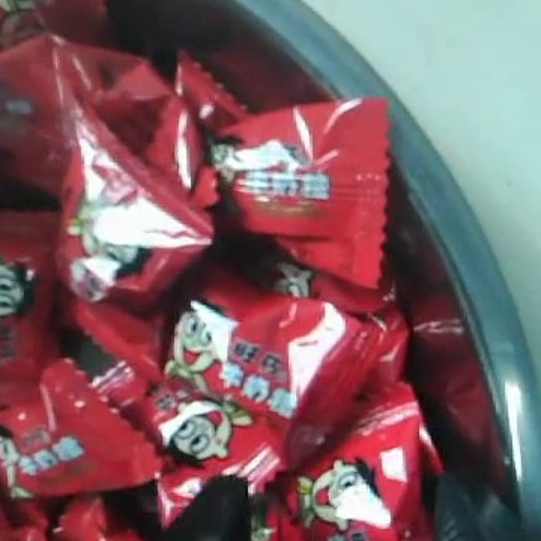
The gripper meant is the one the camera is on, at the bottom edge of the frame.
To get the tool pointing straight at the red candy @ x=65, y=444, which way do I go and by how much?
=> Shift 0.049 m to the left and 0.007 m up.
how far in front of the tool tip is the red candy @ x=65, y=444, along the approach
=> 0.016 m or so.
